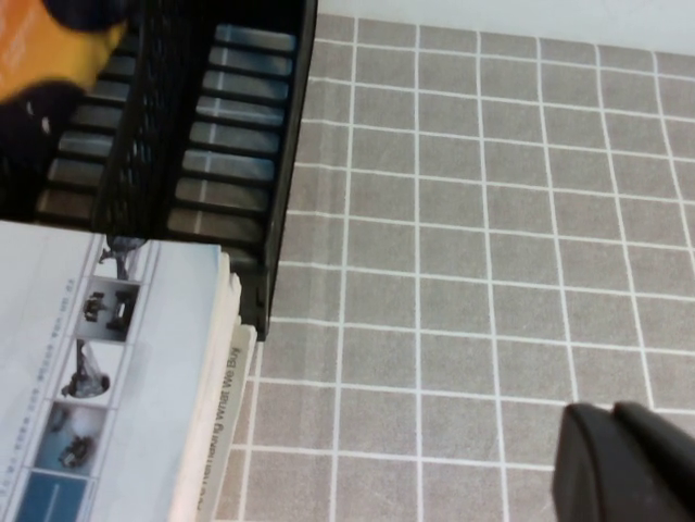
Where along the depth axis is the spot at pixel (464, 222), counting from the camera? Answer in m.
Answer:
0.458 m or so.
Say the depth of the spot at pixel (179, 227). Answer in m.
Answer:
About 0.424 m.
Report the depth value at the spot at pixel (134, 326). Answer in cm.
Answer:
Roughly 26.5 cm from the viewpoint.
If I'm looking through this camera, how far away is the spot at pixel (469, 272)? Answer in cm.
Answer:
Somewhere near 44.1 cm.
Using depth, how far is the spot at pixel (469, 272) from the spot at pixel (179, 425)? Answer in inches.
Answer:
Somewhere around 9.7 in.
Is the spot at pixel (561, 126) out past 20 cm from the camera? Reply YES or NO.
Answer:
YES.
